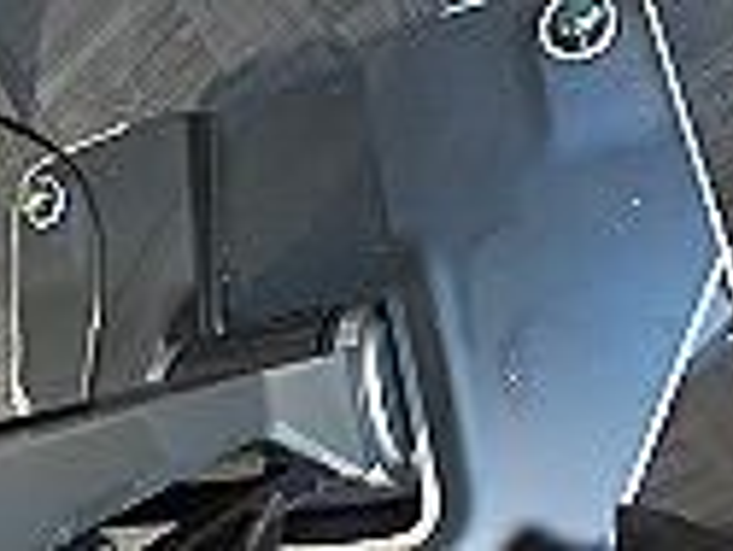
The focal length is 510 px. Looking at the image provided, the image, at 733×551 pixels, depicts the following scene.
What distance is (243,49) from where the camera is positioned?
78.3cm

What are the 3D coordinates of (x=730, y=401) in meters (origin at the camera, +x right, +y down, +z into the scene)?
(0.453, 0.157, 0.632)

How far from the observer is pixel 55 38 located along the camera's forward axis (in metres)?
0.873

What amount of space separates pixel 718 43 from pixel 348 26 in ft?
1.573

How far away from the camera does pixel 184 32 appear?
31.88 inches

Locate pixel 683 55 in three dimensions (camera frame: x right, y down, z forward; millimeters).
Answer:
(399, -277, 642)

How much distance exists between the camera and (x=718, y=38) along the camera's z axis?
631mm

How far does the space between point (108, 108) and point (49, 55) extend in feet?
0.512

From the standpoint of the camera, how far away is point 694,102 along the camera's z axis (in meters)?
0.642

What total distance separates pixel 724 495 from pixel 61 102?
1.145 metres

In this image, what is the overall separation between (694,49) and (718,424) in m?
0.472

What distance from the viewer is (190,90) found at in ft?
2.651

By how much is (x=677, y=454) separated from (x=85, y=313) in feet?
2.380

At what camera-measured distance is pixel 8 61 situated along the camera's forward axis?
2.944 ft

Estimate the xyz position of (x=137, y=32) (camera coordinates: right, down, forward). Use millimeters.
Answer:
(-371, -396, 832)

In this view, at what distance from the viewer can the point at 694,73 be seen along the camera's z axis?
2.102 ft

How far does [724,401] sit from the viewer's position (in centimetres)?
63.4

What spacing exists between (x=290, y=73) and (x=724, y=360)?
27.70 inches
